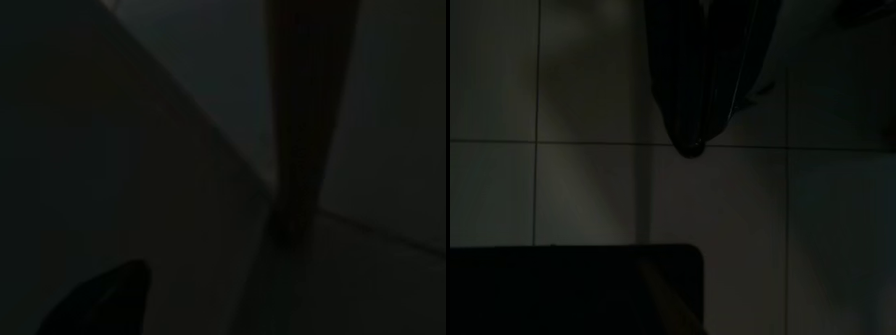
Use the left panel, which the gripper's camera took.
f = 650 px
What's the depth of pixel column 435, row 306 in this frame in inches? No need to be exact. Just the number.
25
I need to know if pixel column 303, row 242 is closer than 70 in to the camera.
Yes
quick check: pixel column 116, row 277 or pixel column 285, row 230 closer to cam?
pixel column 116, row 277
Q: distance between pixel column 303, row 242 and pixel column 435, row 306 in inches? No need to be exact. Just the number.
6
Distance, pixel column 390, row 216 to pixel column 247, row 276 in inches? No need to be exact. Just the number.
7
